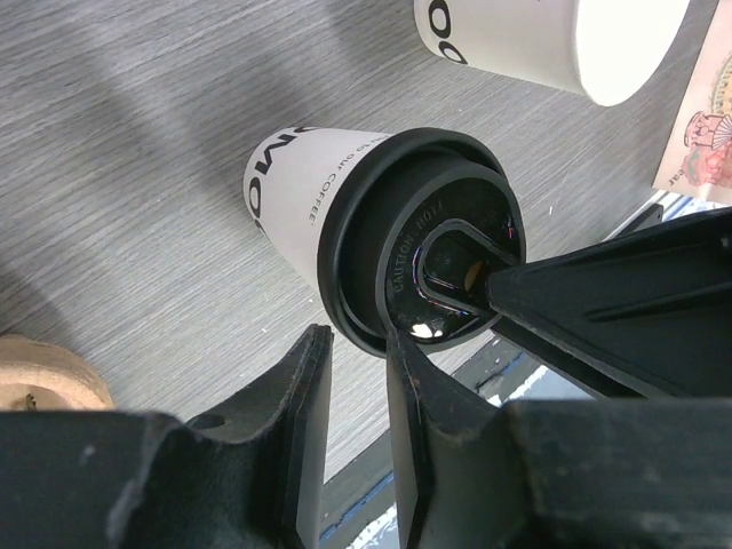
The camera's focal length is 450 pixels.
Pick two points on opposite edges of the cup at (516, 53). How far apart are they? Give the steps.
Actual span ~ 11.4 cm
Edges: (435, 53), (665, 53)
Span in pixels = 665 - 435 = 230 px
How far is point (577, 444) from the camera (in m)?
0.032
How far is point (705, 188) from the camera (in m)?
0.485
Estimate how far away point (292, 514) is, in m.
0.066
